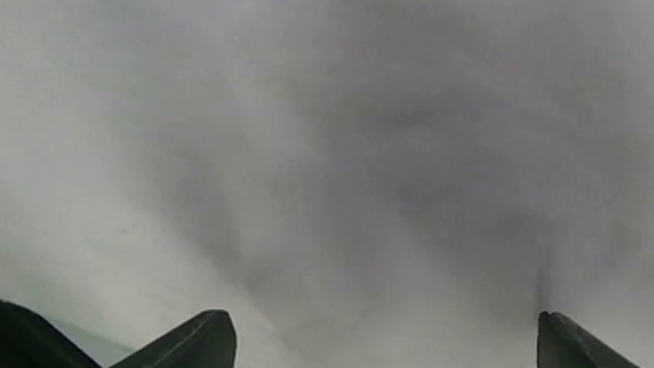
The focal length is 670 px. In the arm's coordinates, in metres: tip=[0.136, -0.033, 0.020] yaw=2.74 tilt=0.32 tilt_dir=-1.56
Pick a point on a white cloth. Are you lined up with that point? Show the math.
White cloth: pixel (391, 78)
Going straight down, the gripper lands at: (391, 289)
Gap right in the image ≈ 0.000 m
Gap up in the image ≈ 0.052 m
Image right, in the arm's axes = (cos(yaw), sin(yaw)) = (cos(2.74), sin(2.74)) = (-0.920, 0.391)
Image up, in the arm's axes = (-sin(yaw), cos(yaw)) = (-0.391, -0.920)
Move = gap right * image right + gap up * image up = 0.000 * (-0.920, 0.391) + 0.052 * (-0.391, -0.920) = (-0.020, -0.048) m
Target = tip + move = (0.136, -0.033) + (-0.020, -0.048) = (0.116, -0.081) m
Length of the move = sqrt((-0.020)^2 + (-0.048)^2) = 0.052 m
Lined up (within 0.02 m)? 0.052 >= 0.02, so no
